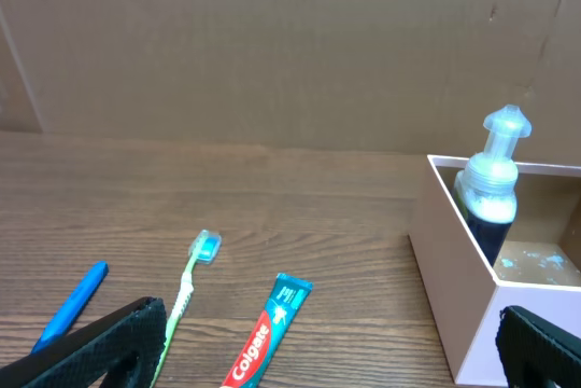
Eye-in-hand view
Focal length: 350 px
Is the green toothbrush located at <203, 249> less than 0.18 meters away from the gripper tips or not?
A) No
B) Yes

A)

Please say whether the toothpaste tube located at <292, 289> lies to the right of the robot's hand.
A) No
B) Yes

A)

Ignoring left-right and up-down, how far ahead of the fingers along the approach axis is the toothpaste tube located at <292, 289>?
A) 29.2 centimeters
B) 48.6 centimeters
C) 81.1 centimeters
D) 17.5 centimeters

D)

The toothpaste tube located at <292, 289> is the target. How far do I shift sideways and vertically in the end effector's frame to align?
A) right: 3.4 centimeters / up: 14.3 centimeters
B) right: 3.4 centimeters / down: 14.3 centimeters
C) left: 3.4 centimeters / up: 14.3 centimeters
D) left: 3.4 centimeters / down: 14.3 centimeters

D)

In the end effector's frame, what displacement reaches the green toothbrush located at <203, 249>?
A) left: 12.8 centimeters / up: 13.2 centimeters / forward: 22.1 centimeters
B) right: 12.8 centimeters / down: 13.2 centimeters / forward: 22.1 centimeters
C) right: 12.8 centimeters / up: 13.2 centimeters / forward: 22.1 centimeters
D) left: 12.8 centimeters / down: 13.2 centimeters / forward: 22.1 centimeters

D)

